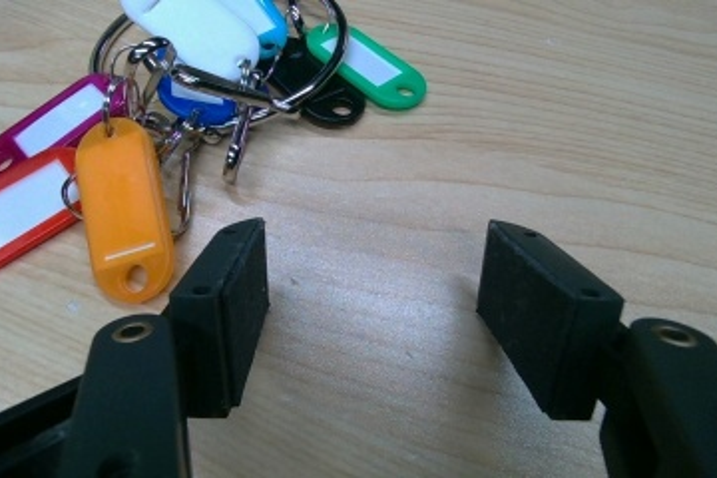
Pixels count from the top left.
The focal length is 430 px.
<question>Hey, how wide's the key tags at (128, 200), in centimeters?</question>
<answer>2.0 centimeters</answer>
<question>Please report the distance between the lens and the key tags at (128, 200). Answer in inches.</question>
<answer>4.2 inches</answer>
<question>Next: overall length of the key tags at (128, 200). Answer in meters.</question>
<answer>0.047 meters</answer>
